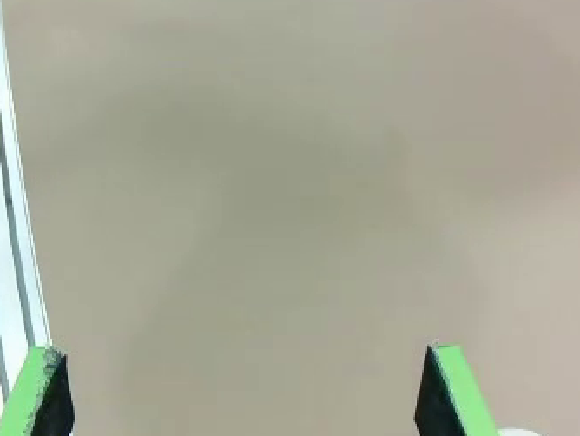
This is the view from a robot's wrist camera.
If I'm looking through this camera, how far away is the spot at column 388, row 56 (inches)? Somewhere near 19.3 in.
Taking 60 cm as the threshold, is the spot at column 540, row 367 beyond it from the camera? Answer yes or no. No
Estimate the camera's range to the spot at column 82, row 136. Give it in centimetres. Estimated at 43.4 cm.
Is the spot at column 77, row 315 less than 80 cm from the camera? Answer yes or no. Yes
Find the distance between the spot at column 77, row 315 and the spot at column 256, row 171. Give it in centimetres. 15.3 cm or so.
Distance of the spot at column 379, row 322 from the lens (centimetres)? About 37.6 cm.
